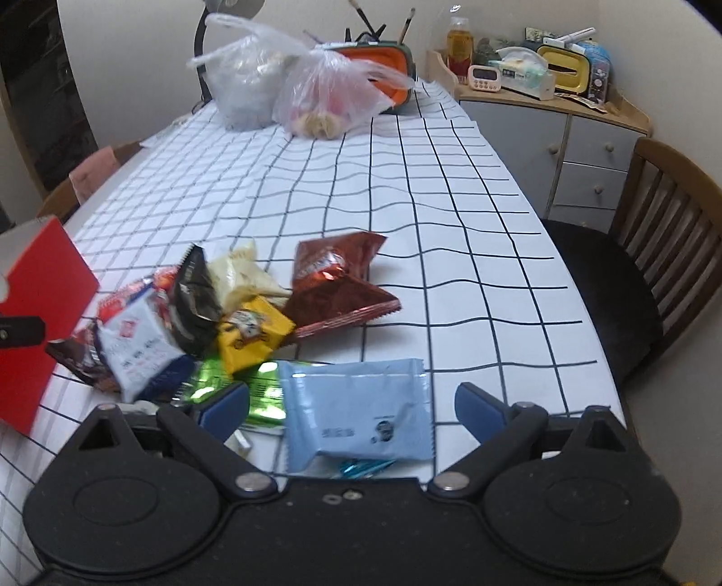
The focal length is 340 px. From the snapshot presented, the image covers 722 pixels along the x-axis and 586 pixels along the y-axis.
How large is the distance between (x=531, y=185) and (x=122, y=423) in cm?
91.5

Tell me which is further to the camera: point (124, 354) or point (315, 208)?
point (315, 208)

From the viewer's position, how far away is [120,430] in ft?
0.21

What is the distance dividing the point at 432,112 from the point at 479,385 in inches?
22.23

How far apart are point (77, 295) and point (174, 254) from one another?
0.424ft

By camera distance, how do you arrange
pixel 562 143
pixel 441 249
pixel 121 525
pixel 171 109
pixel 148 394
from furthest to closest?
pixel 171 109 > pixel 562 143 > pixel 441 249 > pixel 148 394 > pixel 121 525

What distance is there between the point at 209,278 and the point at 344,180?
0.23 metres

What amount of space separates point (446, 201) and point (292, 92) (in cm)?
35.2

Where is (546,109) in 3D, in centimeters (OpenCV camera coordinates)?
(44.5, -46.0, 58.7)

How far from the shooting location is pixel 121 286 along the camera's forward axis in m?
0.31

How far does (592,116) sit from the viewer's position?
1.880 feet

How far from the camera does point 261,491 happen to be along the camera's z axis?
0.173 feet

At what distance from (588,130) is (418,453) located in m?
0.87

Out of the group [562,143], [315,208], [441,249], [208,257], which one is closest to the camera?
[441,249]

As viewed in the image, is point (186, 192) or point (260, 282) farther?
point (186, 192)

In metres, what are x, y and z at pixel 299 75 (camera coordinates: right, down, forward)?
(-0.093, -0.385, 0.458)

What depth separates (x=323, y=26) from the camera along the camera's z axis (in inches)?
27.84

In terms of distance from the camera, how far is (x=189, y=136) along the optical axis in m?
0.64

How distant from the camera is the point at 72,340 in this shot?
0.20 metres

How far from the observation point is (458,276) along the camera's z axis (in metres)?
0.27

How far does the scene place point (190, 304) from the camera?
209 mm

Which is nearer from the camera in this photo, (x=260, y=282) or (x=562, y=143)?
(x=260, y=282)

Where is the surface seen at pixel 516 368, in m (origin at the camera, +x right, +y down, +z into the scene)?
(0.109, 0.042, 0.207)
